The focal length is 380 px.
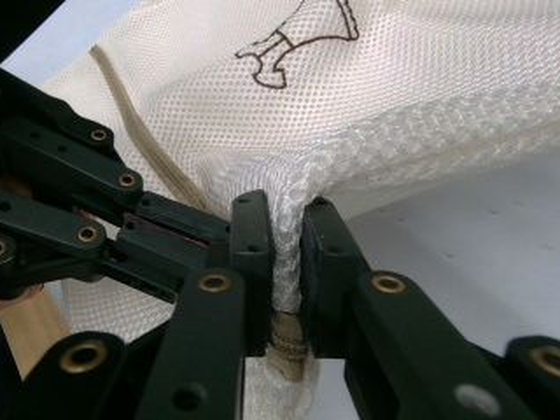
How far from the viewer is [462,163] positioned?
120mm

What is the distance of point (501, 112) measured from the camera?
11.4 cm

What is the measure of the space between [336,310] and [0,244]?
3.77 inches

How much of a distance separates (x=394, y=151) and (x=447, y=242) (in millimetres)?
89

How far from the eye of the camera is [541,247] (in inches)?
6.40

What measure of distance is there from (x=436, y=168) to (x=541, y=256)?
0.08m

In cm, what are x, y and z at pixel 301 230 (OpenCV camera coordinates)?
(0.5, 0.5, 9.7)

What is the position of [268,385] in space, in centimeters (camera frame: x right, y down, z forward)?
(-0.3, 4.4, 9.5)

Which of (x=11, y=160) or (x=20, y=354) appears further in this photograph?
(x=20, y=354)

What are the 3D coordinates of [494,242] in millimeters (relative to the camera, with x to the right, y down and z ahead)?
(90, 14, 169)

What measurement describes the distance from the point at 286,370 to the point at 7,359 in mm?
282

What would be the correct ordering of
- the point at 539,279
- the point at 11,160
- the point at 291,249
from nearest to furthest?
1. the point at 291,249
2. the point at 11,160
3. the point at 539,279

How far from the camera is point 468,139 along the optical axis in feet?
0.37

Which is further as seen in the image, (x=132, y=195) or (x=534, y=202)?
(x=534, y=202)

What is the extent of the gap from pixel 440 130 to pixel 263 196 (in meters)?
0.05

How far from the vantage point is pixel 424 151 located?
0.11 m

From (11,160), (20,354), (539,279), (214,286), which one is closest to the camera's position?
(214,286)

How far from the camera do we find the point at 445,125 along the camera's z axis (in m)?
0.11

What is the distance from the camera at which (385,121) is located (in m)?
0.11

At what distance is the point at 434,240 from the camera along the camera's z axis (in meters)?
0.18

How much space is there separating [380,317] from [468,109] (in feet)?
0.26

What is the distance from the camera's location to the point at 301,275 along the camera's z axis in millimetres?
93

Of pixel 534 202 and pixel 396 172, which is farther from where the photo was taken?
pixel 534 202
